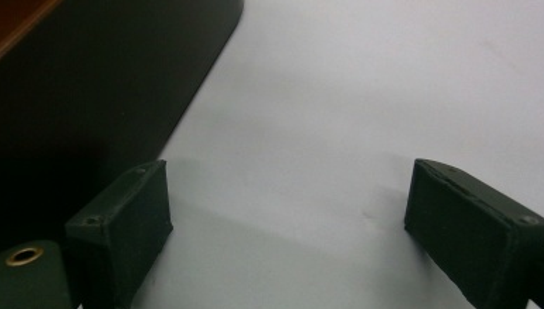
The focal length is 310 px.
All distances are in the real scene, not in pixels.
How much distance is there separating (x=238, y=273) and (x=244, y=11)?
171 millimetres

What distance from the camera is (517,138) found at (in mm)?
156

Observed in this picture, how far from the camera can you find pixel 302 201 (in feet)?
0.471

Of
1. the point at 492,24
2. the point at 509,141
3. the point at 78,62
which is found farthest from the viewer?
the point at 492,24

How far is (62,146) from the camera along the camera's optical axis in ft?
0.329

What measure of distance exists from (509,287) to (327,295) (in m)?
0.068

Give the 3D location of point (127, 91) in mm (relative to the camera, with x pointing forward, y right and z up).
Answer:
(123, -59, 26)

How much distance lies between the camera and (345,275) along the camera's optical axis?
12.7cm

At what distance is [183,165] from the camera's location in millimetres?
154

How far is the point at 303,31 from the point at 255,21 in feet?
0.110

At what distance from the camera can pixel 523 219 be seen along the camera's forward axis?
0.218ft

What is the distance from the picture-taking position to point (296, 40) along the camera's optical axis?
0.644 feet

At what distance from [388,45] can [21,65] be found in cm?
18.3

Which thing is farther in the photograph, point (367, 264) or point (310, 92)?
point (310, 92)

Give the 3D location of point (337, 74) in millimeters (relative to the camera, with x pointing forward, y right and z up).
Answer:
(181, 38, 47)

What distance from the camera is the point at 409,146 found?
0.156m

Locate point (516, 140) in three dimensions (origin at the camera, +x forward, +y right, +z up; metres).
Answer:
(0.155, 0.122, 0.007)

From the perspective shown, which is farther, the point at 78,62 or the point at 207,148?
the point at 207,148

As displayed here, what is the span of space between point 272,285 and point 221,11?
0.499ft

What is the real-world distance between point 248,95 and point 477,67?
0.133 metres

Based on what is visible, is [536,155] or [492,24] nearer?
[536,155]

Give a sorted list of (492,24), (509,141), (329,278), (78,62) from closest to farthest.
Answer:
(78,62) → (329,278) → (509,141) → (492,24)

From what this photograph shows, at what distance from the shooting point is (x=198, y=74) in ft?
0.568
